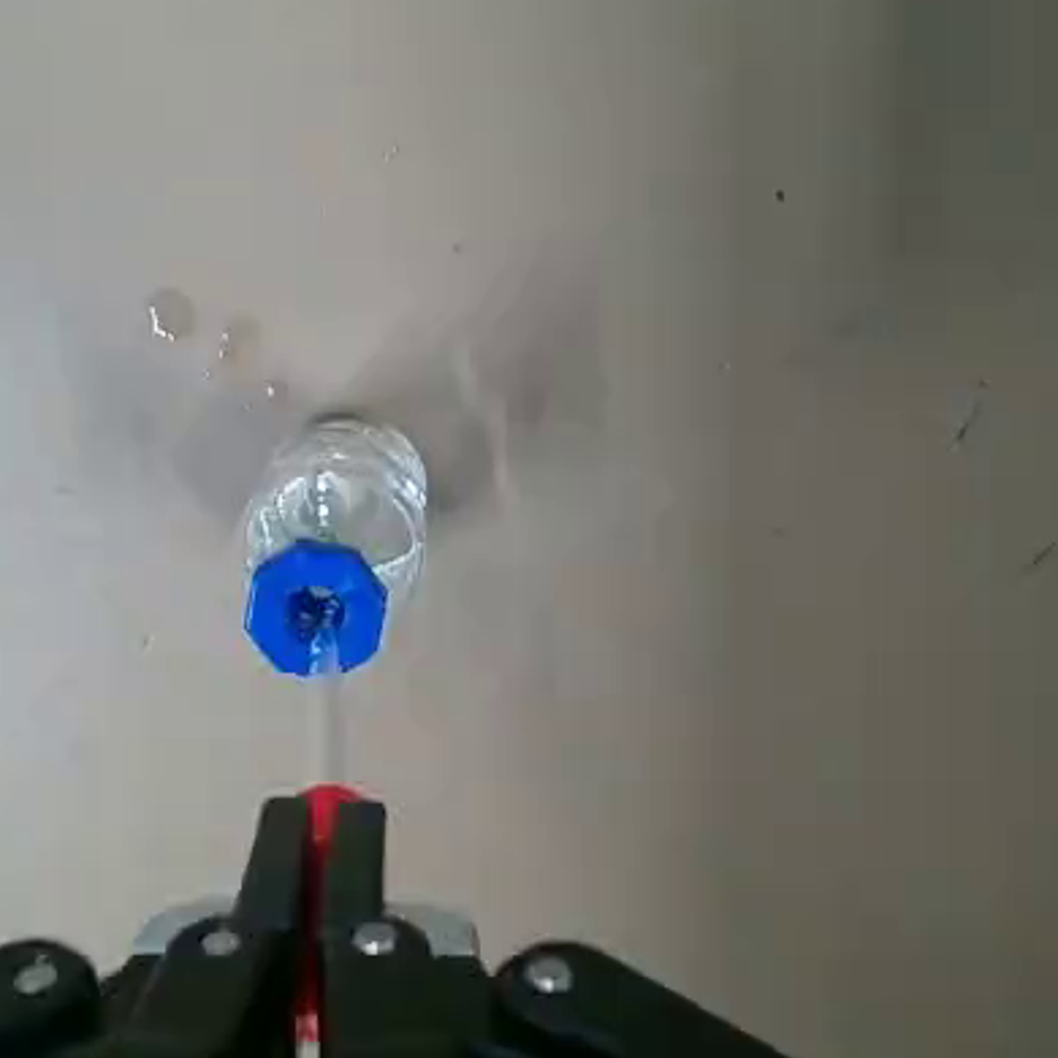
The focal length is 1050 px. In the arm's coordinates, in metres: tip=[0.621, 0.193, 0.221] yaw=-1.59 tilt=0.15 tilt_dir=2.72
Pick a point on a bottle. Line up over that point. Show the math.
Bottle: pixel (337, 511)
Where the gripper would land: (379, 586)
Error right in the image ≈ -0.012 m
Error up in the image ≈ 0.014 m
Image right, in the arm's axes = (cos(yaw), sin(yaw)) = (cos(-1.59), sin(-1.59)) = (-0.019, -1.000)
Image up, in the arm's axes = (-sin(yaw), cos(yaw)) = (1.000, -0.019)
Move = error right × image right + error up × image up = -0.012 × (-0.019, -1.000) + 0.014 × (1.000, -0.019) = (0.014, 0.012) m
Goal = tip + move = (0.621, 0.193) + (0.014, 0.012) = (0.635, 0.205) m
Length of the move = √(0.014² + 0.012²) = 0.018 m
Lined up already (within 0.02 m)? 0.018 < 0.02, so yes
